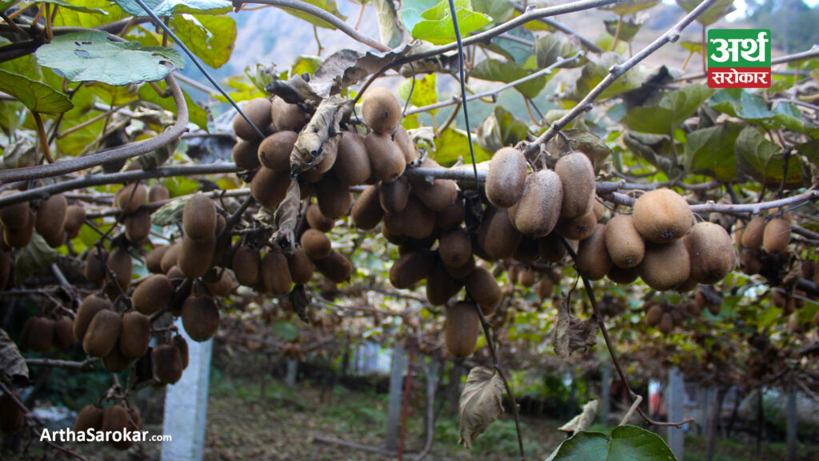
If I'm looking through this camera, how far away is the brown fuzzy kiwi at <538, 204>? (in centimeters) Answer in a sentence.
The depth is 55.9 cm.
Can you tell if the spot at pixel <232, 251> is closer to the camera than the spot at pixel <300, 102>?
Nope
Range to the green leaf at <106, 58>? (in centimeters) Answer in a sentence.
It's 58.5 cm away.
